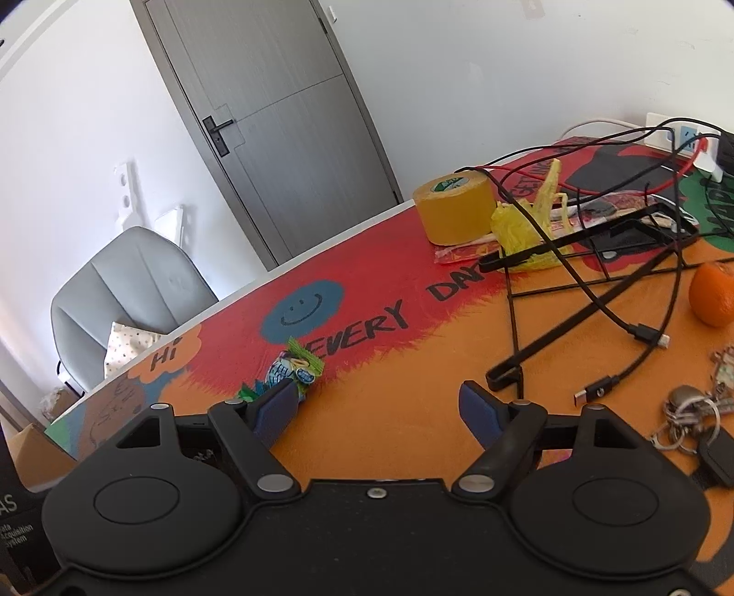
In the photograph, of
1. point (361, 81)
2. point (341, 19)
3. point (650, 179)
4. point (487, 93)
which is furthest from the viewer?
point (361, 81)

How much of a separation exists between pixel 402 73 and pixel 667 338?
1217mm

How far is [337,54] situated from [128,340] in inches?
63.14

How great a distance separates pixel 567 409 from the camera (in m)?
0.156

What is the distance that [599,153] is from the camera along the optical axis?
1.234ft

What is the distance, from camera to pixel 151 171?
1.396 metres

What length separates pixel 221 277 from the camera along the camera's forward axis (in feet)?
5.890

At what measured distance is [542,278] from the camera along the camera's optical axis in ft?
0.791

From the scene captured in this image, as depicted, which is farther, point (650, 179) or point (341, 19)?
point (341, 19)

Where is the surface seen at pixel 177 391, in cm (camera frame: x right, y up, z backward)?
(-21.2, -9.5, -31.1)

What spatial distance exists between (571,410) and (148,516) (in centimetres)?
18.4

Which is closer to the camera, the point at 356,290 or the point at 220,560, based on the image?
the point at 220,560

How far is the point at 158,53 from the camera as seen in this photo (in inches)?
43.52

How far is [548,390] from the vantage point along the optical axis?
0.171m

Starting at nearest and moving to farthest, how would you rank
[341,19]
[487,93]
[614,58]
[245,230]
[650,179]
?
[650,179]
[614,58]
[487,93]
[341,19]
[245,230]

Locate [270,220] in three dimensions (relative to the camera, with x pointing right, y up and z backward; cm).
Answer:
(-57.1, 43.8, -174.1)

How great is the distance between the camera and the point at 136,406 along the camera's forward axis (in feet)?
1.050

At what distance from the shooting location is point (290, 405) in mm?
123

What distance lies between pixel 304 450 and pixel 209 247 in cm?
176.8

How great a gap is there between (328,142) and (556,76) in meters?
1.376

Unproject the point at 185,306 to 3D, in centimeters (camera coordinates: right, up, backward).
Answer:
(-51.2, -0.9, -81.6)

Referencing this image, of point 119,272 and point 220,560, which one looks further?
point 119,272

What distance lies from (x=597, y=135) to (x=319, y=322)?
0.531 metres
